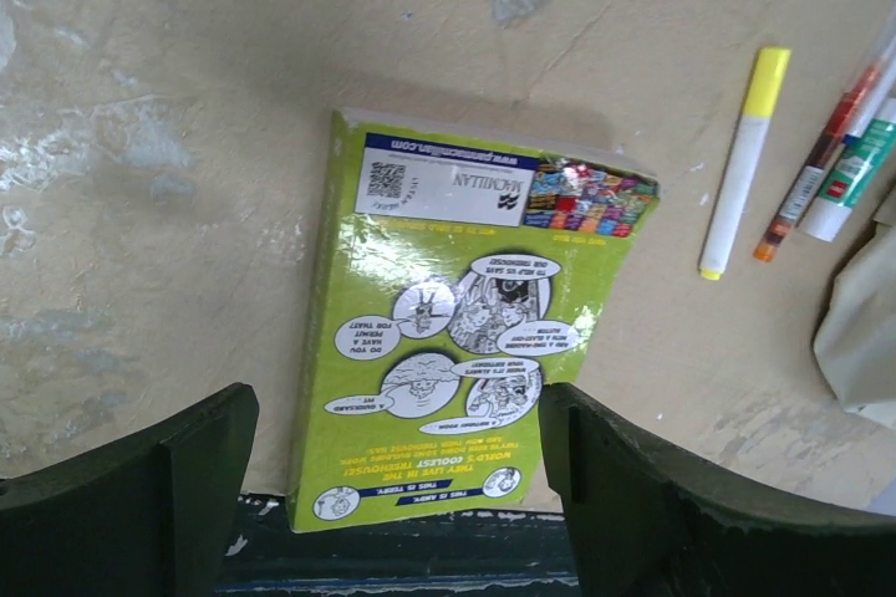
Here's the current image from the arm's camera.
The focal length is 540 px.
> If this photo were placed immediately to the left of another photo, would the yellow cap seen at column 774, row 56 be closer to the join than to this photo's outer edge?
1) yes
2) no
1)
> Swinging the camera to the right, is the yellow cap seen at column 774, row 56 lost from view earlier or later than the middle of the current shot?
1) later
2) earlier
1)
